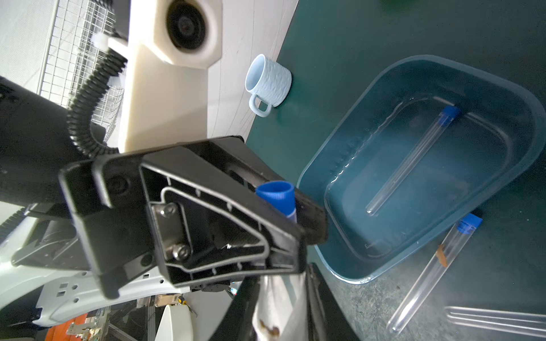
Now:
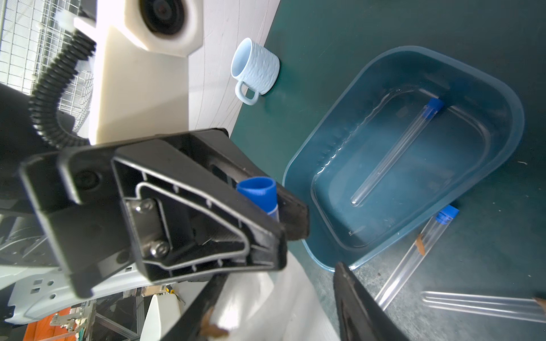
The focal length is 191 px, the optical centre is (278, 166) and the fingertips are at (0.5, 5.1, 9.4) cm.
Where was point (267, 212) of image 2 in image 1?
[286, 215]
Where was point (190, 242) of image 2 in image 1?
[210, 246]
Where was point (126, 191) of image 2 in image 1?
[152, 195]
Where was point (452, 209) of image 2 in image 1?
[475, 218]
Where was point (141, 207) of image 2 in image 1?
[164, 210]
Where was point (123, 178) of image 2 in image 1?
[149, 183]
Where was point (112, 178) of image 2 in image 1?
[139, 184]
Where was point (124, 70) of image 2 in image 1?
[151, 83]
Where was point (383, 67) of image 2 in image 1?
[395, 76]
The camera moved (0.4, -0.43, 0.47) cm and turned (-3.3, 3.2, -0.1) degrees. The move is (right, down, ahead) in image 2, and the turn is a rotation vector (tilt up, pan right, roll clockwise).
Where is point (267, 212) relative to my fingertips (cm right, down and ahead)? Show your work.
Match in image 1: (286, 215)
Lens distortion: small
Without the rotation = (286, 215) rotated by (3.3, -3.2, 0.1) degrees = (275, 203)
Parallax in y = 203 - 212 = -9 px, too small to triangulate
Estimated depth: about 8.4 cm
Right of the camera = (x - centre x) * depth / focal length = (267 - 278) * 8.4 / 191 = -0.5 cm
Down from the camera = (y - centre y) * depth / focal length = (212 - 166) * 8.4 / 191 = 2.0 cm
Offset = (right, down, depth) - fingertips = (-0.5, 2.0, 8.4) - (0.5, 5.1, 9.4) = (-1.0, -3.1, -1.0) cm
If I closed now, would that point be between the fingertips? no
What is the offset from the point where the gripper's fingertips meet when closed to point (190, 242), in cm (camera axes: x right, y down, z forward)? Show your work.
Match in image 1: (210, 246)
Lens distortion: small
Without the rotation = (210, 246) rotated by (3.3, -3.2, 0.1) degrees = (199, 235)
Parallax in x = 199 - 190 = 9 px, too small to triangulate
Estimated depth: about 9.9 cm
Right of the camera: about -4.6 cm
Down from the camera: about 3.7 cm
Offset = (right, down, depth) - fingertips = (-4.6, 3.7, 9.9) - (0.5, 5.1, 9.4) = (-5.1, -1.4, 0.5) cm
If I closed now, would that point be between the fingertips? no
